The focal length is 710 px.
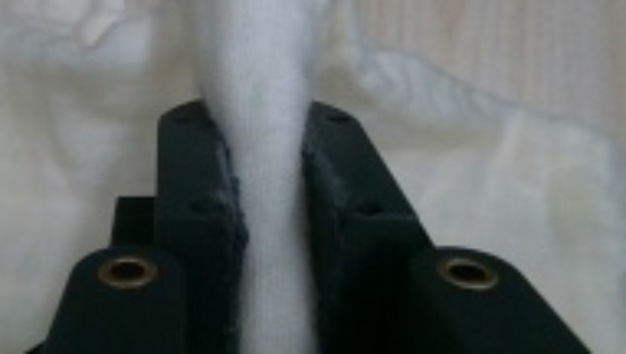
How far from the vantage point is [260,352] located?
0.283 ft

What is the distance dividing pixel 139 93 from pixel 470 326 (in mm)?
74

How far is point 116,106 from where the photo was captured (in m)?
0.120

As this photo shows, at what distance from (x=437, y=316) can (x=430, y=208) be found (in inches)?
2.29

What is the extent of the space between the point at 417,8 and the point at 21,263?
0.352 ft

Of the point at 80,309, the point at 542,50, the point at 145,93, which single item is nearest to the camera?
the point at 80,309

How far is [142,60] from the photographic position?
12.2 cm

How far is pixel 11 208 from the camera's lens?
0.353ft

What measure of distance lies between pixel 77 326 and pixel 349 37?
89 millimetres

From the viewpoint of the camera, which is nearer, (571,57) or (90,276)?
(90,276)

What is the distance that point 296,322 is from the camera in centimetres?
8.7

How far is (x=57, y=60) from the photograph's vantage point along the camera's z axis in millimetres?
122

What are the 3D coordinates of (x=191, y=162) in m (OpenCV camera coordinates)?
(-0.015, -0.002, 0.088)

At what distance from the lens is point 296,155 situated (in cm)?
9.7

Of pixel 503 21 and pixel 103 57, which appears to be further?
pixel 503 21

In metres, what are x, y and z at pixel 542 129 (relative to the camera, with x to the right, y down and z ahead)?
(0.041, -0.009, 0.139)

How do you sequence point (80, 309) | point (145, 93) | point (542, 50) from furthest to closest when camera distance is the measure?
point (542, 50)
point (145, 93)
point (80, 309)

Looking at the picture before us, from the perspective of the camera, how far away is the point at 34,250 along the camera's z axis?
0.104 meters

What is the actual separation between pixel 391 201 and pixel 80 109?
63 millimetres

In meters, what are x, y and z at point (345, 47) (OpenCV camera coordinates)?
(0.006, -0.024, 0.135)

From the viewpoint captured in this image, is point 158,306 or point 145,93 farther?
point 145,93

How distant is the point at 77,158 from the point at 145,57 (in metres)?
0.022

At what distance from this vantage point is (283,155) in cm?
9.6
